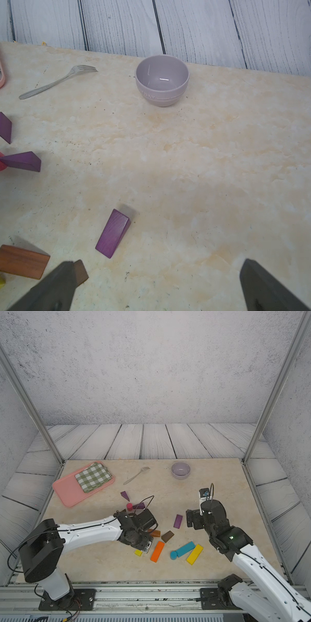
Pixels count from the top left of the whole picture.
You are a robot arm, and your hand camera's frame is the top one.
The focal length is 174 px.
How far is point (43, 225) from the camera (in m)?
0.281
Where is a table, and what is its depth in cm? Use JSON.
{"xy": [237, 160], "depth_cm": 34.1}
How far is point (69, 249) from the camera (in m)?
0.266
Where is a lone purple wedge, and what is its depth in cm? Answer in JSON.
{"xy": [114, 232], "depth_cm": 26.4}
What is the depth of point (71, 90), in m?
0.424
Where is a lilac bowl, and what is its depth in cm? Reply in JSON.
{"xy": [162, 81], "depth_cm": 40.4}
